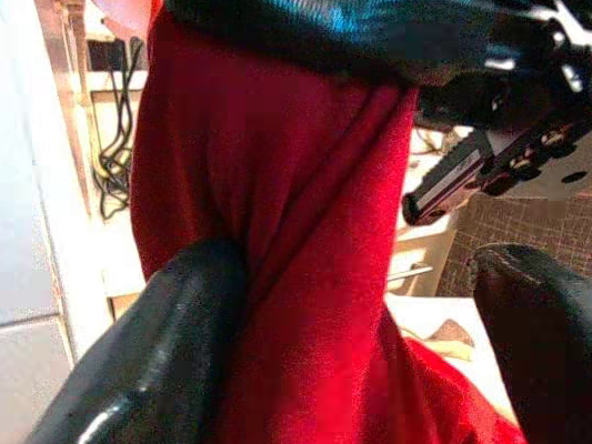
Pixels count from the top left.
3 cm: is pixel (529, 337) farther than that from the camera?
Yes.
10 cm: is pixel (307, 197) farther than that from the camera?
No.
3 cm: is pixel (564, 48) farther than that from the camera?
Yes.
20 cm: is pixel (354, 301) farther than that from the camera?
No.
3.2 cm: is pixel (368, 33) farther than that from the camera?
Yes.
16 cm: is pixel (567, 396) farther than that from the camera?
No.
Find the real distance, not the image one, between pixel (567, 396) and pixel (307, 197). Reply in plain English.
Straight line: 5.2 cm.
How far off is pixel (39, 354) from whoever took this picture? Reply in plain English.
26.7 cm from the camera.
